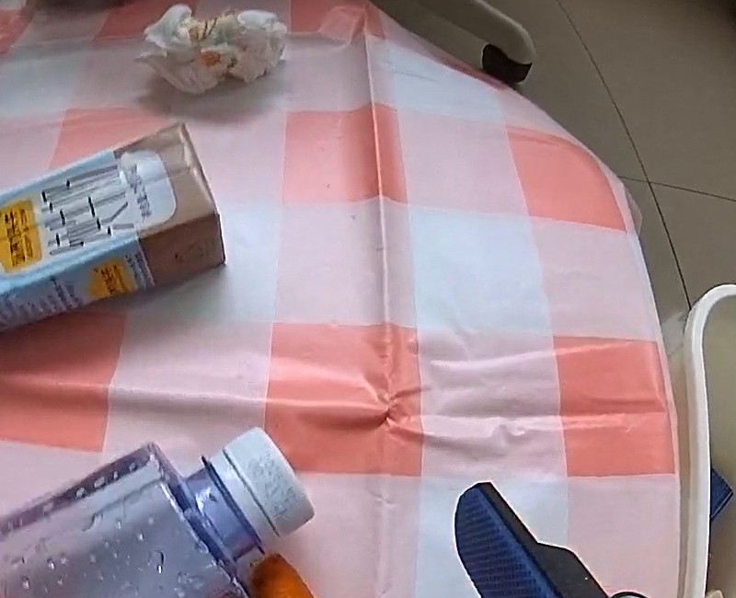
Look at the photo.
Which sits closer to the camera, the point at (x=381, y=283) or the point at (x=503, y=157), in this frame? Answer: When the point at (x=381, y=283) and the point at (x=503, y=157) are compared by distance to the camera, the closer is the point at (x=381, y=283).
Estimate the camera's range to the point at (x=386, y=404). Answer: The estimated depth of the point at (x=386, y=404) from the camera is 19.5 centimeters.
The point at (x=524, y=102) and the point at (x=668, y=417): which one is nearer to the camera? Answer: Of the point at (x=524, y=102) and the point at (x=668, y=417), nearest the camera position is the point at (x=668, y=417).
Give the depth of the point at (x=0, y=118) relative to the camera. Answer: Along the camera's viewing axis, the point at (x=0, y=118) is 24.0 centimeters out.
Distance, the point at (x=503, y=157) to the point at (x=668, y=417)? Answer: The distance of the point at (x=503, y=157) from the point at (x=668, y=417) is about 13.7 centimeters.
